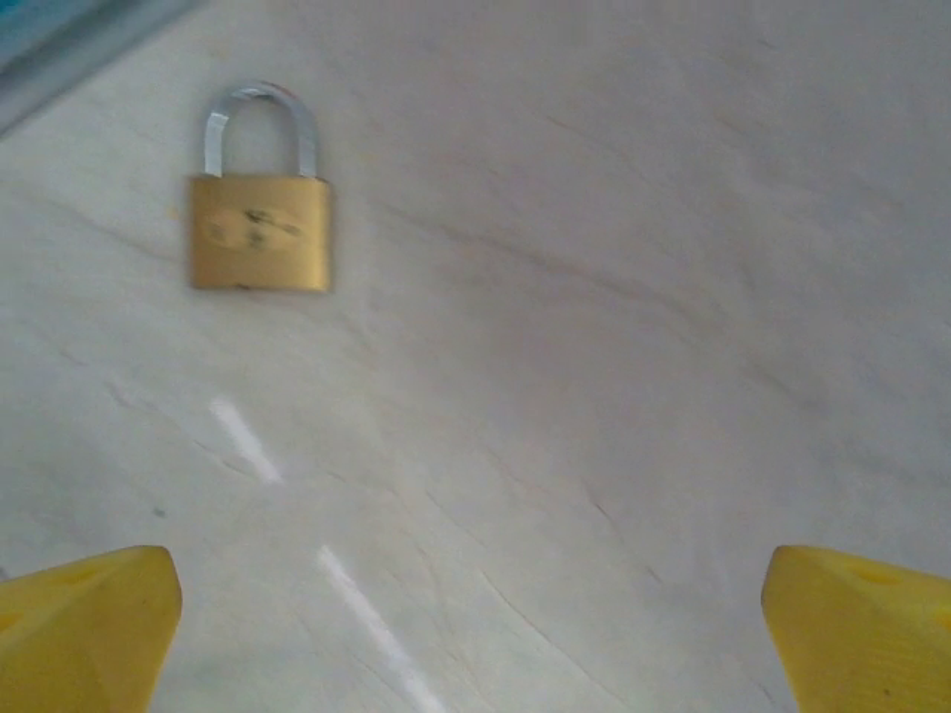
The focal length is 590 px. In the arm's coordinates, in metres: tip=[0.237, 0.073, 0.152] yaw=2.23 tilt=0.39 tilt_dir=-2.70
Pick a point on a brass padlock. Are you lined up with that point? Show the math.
Brass padlock: at (259, 226)
Going straight down, the gripper lands at: (439, 423)
Gap right in the picture ~ -0.063 m
Gap up in the picture ~ 0.073 m
Picture right, in the arm's axes = (cos(yaw), sin(yaw)) = (cos(2.23), sin(2.23)) = (-0.612, 0.790)
Picture up, in the arm's axes = (-sin(yaw), cos(yaw)) = (-0.790, -0.612)
Move = gap right * picture right + gap up * picture up = -0.063 * (-0.612, 0.790) + 0.073 * (-0.790, -0.612) = (-0.019, -0.094) m
New position = tip + move = (0.237, 0.073) + (-0.019, -0.094) = (0.218, -0.021) m
Length of the move = sqrt((-0.019)**2 + (-0.094)**2) = 0.096 m
Lined up (within 0.02 m)? 0.096 >= 0.02, so no
